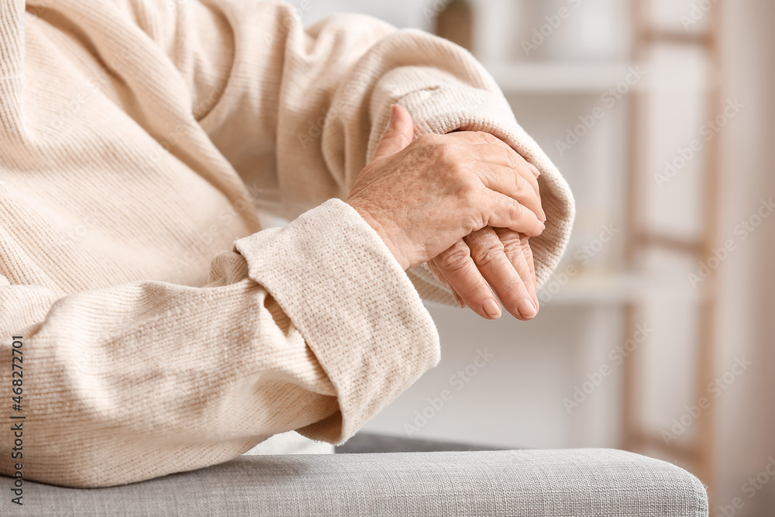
Which of pixel (x=64, y=195) or the sweater cuff @ (x=346, y=310) is the shorter distance from the camera?
Answer:
It looks like the sweater cuff @ (x=346, y=310) is nearer.
Depth estimate for pixel (x=516, y=214), please. Roughly is fine.
Answer:
Depth: 82 cm.
Report the depth value at pixel (x=182, y=439). Roughly is fine.
Answer:
It's about 71 cm away.
What's the straight distance from the sweater cuff @ (x=346, y=310) over to pixel (x=64, y=195)? Roughly is fine.
Answer:
Close to 30 cm.
For this image, determine the depth of pixel (x=449, y=232). Roughly is fine.
Answer:
Somewhere near 79 cm.
